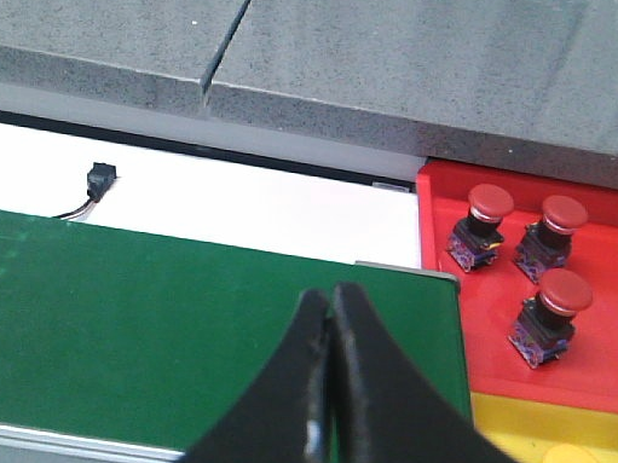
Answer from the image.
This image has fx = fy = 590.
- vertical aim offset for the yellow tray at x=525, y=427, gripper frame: 24.3 cm down.
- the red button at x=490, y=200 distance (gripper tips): 40.4 cm.
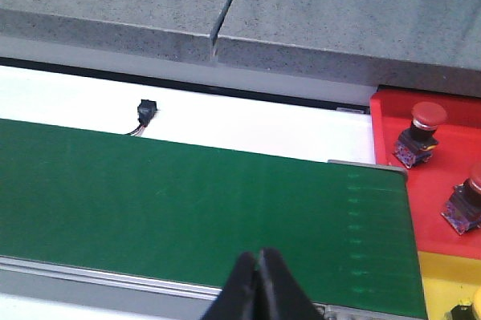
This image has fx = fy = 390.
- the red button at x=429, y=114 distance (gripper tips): 38.8 cm.
